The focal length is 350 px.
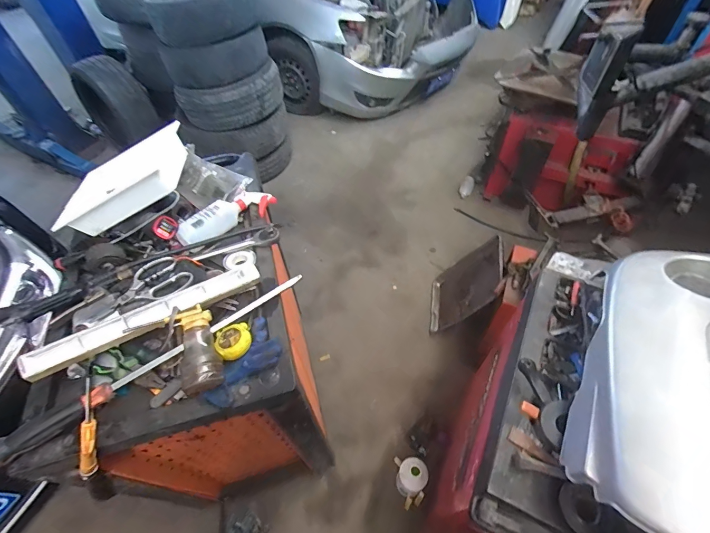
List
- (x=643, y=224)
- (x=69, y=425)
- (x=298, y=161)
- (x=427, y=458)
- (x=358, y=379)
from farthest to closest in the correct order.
(x=298, y=161) → (x=643, y=224) → (x=358, y=379) → (x=427, y=458) → (x=69, y=425)

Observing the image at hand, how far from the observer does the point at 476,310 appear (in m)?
1.545

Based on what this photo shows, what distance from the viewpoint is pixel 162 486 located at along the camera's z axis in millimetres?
925

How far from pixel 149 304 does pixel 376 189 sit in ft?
6.203

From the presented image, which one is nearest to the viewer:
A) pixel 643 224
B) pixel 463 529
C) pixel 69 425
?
pixel 69 425

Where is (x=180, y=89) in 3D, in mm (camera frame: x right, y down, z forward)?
(-977, -991, 1987)

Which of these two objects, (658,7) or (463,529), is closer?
(463,529)

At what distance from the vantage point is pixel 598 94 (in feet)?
2.983

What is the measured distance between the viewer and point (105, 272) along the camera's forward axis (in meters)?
0.737

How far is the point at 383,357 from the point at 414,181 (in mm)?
1266

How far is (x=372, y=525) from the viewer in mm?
1280

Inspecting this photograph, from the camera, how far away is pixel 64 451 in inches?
22.36

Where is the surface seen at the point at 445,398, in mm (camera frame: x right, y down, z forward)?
(388, 562, 1514)

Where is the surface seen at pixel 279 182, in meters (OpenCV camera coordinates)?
(-0.499, -0.558, 2.353)

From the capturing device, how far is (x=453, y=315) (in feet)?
5.536

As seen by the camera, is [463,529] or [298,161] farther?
[298,161]

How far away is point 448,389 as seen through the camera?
60.31 inches

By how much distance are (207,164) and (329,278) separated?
1.036 meters

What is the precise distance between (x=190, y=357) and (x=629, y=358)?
721 mm

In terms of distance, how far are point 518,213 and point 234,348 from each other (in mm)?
1985

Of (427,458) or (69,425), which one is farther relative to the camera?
(427,458)

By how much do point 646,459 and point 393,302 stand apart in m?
1.416

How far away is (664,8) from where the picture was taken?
188.7 cm
